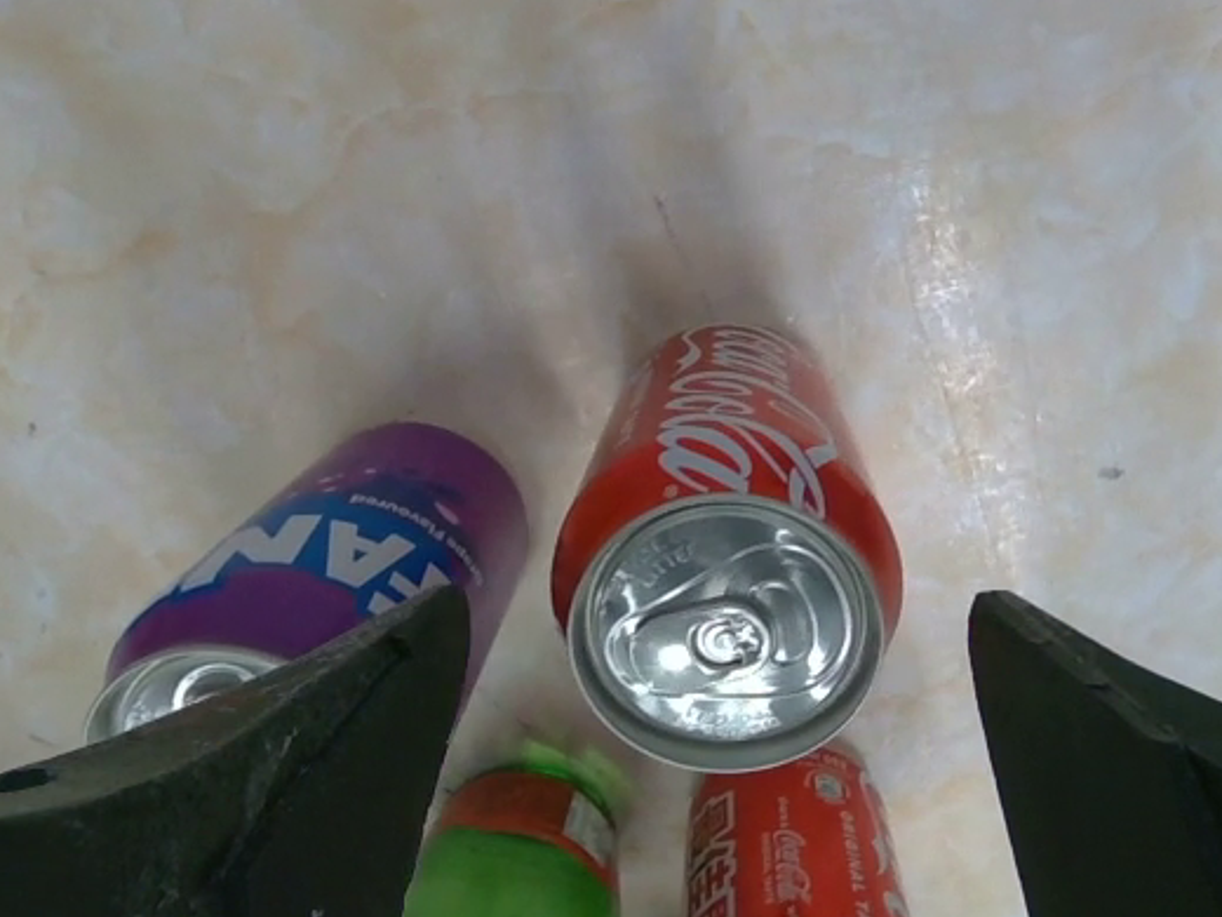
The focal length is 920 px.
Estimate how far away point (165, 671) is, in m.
0.160
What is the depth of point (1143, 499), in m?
0.274
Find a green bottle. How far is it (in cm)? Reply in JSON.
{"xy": [511, 906], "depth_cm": 24.8}
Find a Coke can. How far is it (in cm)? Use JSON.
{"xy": [797, 915], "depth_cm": 23.1}
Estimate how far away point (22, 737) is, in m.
0.298
